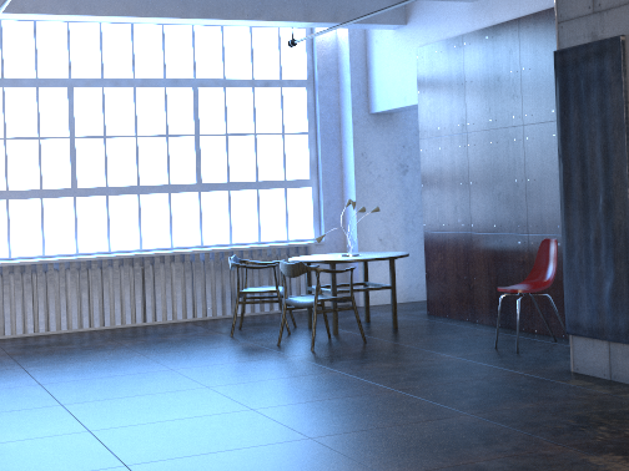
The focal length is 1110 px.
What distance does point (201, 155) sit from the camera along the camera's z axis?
46.1ft

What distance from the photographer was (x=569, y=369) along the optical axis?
28.4ft

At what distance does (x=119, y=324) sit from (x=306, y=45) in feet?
14.2

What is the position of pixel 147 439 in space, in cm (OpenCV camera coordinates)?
(-102, 126, 702)

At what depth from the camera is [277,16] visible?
41.2ft

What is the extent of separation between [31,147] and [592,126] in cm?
753

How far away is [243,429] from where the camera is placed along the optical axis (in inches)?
281

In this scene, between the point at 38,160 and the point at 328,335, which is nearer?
the point at 328,335

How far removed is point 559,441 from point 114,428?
2.94 meters

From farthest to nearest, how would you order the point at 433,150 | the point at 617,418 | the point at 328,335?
1. the point at 433,150
2. the point at 328,335
3. the point at 617,418

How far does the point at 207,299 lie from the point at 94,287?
1378mm

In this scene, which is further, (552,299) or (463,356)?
(552,299)

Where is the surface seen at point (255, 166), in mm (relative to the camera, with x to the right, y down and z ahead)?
(-755, -896, 14311)

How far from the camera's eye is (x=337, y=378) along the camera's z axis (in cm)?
888

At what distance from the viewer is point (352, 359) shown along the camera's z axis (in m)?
9.82

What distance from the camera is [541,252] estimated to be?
33.2ft

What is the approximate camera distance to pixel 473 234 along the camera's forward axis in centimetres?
1189

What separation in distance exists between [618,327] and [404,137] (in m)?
6.98

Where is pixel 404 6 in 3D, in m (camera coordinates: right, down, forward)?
(1.09, -2.76, 13.15)

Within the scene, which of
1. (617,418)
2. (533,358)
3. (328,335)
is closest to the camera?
(617,418)

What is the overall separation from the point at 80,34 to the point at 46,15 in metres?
1.78

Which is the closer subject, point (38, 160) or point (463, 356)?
point (463, 356)

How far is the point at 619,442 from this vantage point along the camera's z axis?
614 cm
